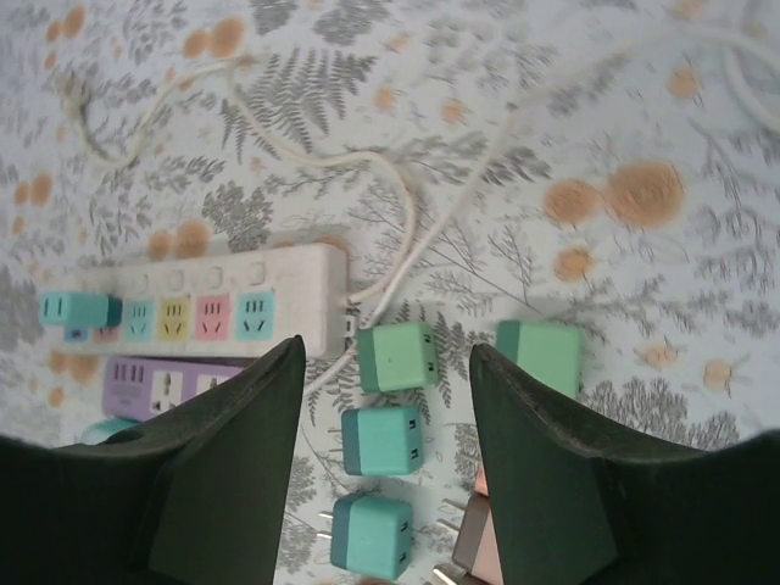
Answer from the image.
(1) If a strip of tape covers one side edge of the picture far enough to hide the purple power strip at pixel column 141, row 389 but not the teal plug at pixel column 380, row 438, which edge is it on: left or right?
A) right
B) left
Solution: B)
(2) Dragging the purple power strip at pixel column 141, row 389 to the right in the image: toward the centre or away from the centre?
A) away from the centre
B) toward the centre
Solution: B)
